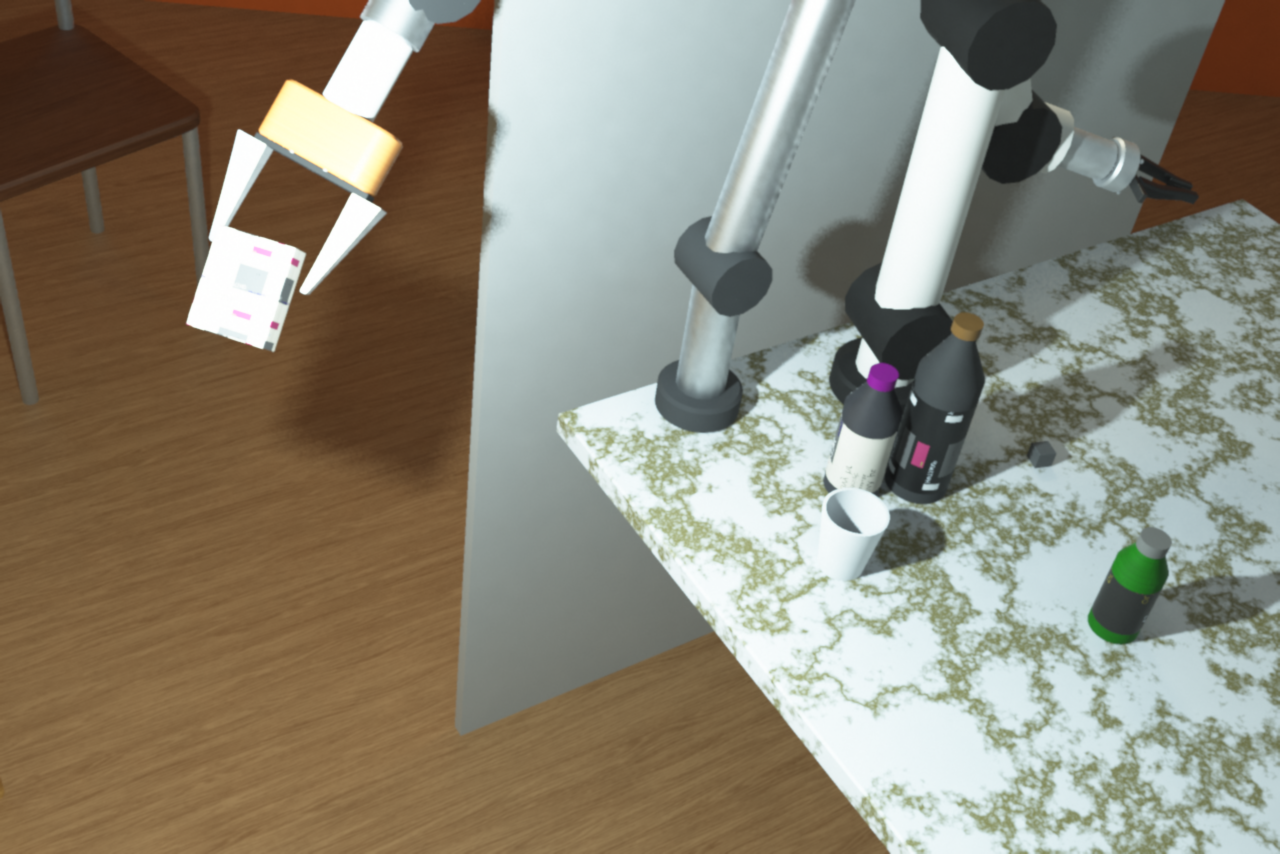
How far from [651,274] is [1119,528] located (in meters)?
0.627

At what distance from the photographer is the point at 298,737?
2229 mm

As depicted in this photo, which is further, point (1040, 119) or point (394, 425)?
point (394, 425)

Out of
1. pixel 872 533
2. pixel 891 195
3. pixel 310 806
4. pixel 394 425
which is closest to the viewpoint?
pixel 872 533

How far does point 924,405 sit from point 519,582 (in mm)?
768

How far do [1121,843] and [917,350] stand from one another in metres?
0.572

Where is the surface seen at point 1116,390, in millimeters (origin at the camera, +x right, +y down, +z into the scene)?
(576, -44, 1800)

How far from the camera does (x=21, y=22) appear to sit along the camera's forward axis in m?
3.679

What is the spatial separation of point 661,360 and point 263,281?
2.548ft

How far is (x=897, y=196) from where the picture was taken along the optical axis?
6.561 feet

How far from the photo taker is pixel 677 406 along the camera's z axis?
1.635 metres

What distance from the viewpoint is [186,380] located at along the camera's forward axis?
2.783 m

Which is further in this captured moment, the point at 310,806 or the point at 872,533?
the point at 310,806

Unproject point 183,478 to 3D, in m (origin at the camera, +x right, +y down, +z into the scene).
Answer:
(-0.796, 0.090, 2.596)

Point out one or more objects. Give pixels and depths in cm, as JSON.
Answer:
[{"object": "block", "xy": [1041, 454], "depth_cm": 166.2}]

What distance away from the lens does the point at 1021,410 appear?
1.750 m

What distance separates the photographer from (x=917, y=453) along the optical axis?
5.142 feet

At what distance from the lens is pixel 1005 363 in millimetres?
1814
